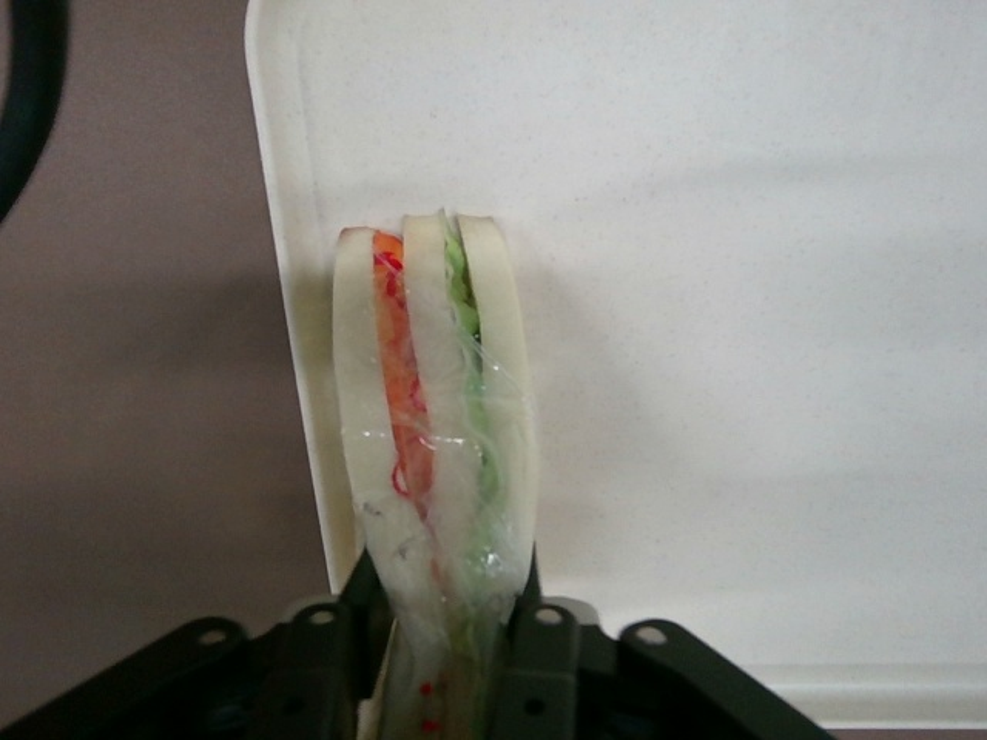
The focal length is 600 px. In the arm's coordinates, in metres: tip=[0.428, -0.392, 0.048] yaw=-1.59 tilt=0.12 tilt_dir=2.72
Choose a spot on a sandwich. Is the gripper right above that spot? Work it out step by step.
Sandwich: at (434, 430)
Spot straight below the gripper: (453, 569)
Error right in the picture ~ -0.001 m
Error up in the picture ~ 0.045 m
Picture right, in the arm's axes = (cos(yaw), sin(yaw)) = (cos(-1.59), sin(-1.59)) = (-0.019, -1.000)
Picture up, in the arm's axes = (-sin(yaw), cos(yaw)) = (1.000, -0.019)
Move = error right * picture right + error up * picture up = -0.001 * (-0.019, -1.000) + 0.045 * (1.000, -0.019) = (0.045, 0.000) m
New position = tip + move = (0.428, -0.392) + (0.045, 0.000) = (0.473, -0.392) m
Distance to move = sqrt(0.045**2 + 0.000**2) = 0.045 m
Lined up (within 0.02 m)? 0.045 >= 0.02, so no
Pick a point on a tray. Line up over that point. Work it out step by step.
Tray: at (742, 309)
Spot straight below the gripper: (453, 569)
Error right in the picture ~ 0.088 m
Error up in the picture ~ 0.064 m
Picture right, in the arm's axes = (cos(yaw), sin(yaw)) = (cos(-1.59), sin(-1.59)) = (-0.019, -1.000)
Picture up, in the arm's axes = (-sin(yaw), cos(yaw)) = (1.000, -0.019)
Move = error right * picture right + error up * picture up = 0.088 * (-0.019, -1.000) + 0.064 * (1.000, -0.019) = (0.062, -0.089) m
New position = tip + move = (0.428, -0.392) + (0.062, -0.089) = (0.490, -0.481) m
Distance to move = sqrt(0.062**2 + (-0.089)**2) = 0.108 m
Lined up to begin with (within 0.02 m)? 0.108 >= 0.02, so no
